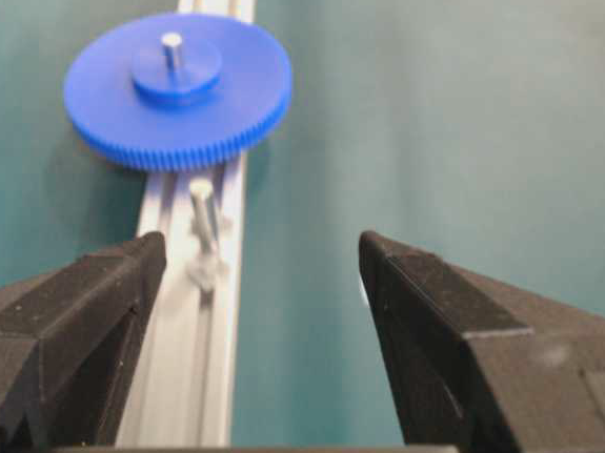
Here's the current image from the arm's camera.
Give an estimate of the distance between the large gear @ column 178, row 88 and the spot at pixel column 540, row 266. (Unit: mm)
252 mm

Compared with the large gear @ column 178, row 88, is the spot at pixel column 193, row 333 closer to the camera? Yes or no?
yes

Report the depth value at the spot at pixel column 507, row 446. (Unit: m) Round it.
0.09 m

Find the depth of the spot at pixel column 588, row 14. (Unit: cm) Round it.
59 cm

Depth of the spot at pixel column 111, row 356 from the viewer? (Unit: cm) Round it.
13 cm

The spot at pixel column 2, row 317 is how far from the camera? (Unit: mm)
101 mm

